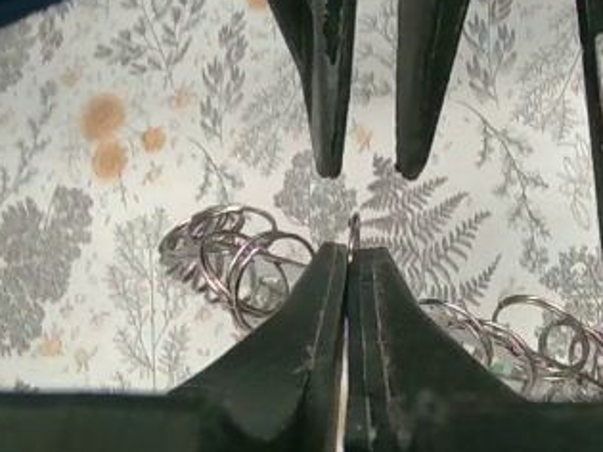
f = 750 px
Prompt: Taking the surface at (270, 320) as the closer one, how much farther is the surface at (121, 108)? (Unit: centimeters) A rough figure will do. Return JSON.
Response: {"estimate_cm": 49}

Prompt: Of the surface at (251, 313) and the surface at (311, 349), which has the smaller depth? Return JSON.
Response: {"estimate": "surface at (311, 349)"}

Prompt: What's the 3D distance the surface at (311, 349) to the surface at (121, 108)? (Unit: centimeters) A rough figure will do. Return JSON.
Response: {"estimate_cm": 53}

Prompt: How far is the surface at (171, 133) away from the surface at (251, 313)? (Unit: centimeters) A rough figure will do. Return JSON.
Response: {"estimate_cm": 16}

